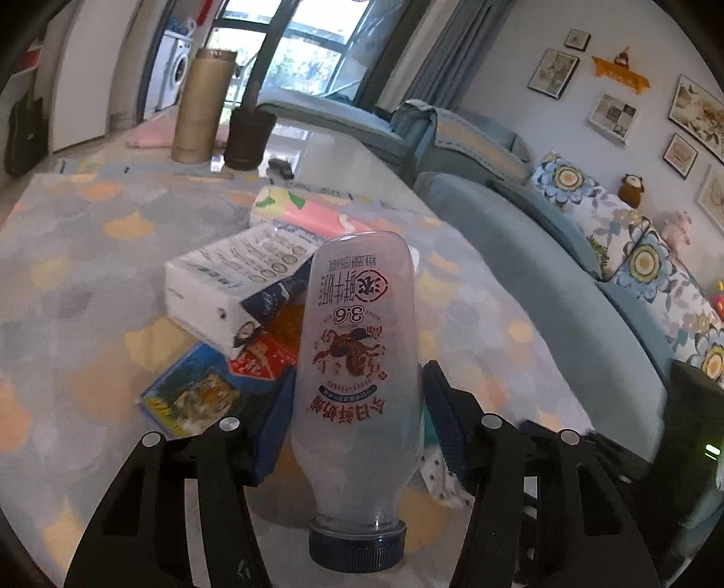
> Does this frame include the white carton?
Yep
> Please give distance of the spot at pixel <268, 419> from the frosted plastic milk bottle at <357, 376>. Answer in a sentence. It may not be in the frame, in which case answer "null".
The Euclidean distance from the spot at pixel <268, 419> to the frosted plastic milk bottle at <357, 376> measures 0.040 m.
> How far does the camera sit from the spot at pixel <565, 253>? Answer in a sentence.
Looking through the camera, the spot at pixel <565, 253> is about 0.805 m away.
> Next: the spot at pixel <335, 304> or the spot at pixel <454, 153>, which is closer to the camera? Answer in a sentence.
For the spot at pixel <335, 304> versus the spot at pixel <454, 153>, closer to the camera is the spot at pixel <335, 304>.
